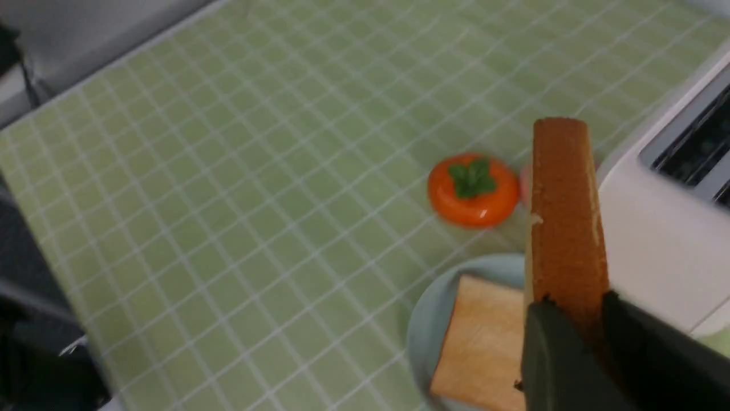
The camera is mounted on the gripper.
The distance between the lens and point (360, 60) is 711 mm.
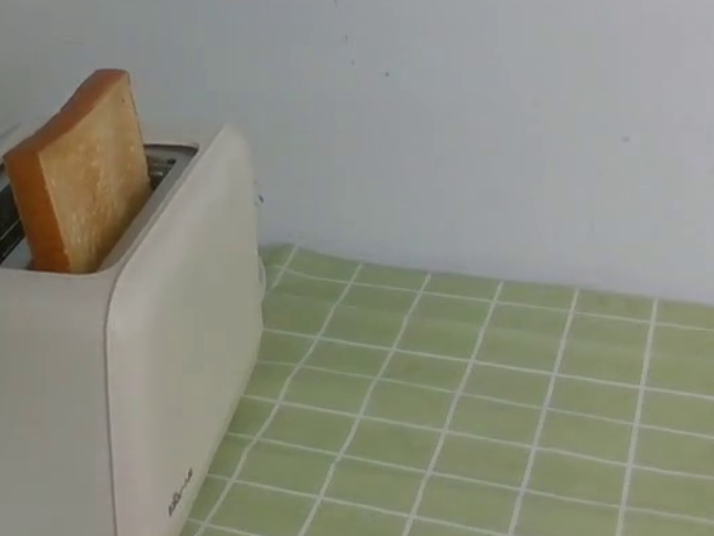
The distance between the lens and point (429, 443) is 677 mm.
